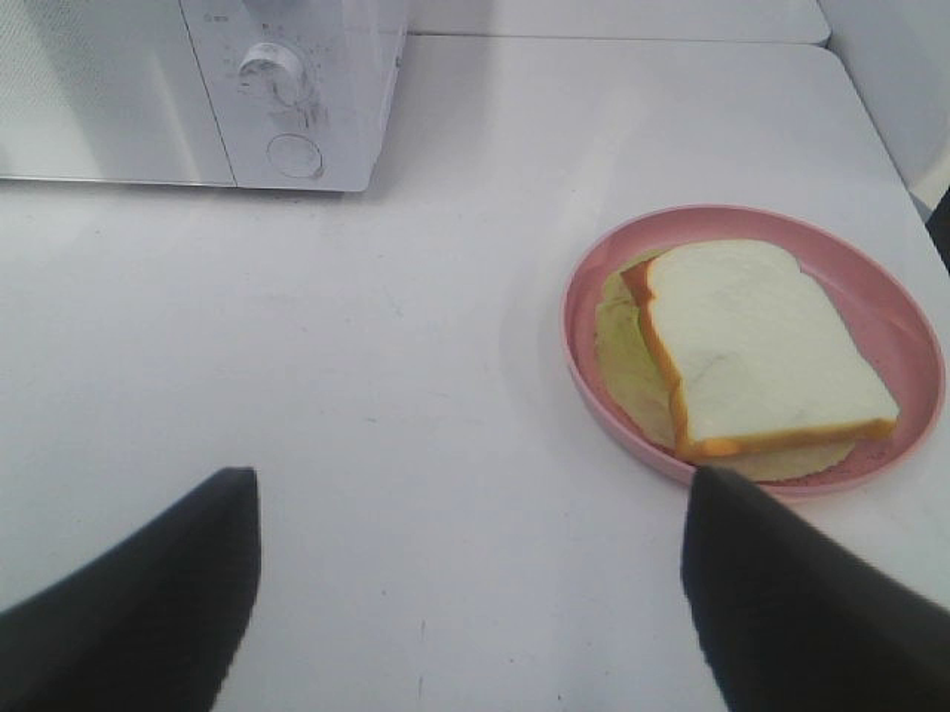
the sandwich seen at (757, 349) camera range (inches): 15
fingertips to the round pink plate seen at (587, 378) (inches): 12
the sandwich seen at (757, 349) lateral offset from jaws (inches): 6 to the right
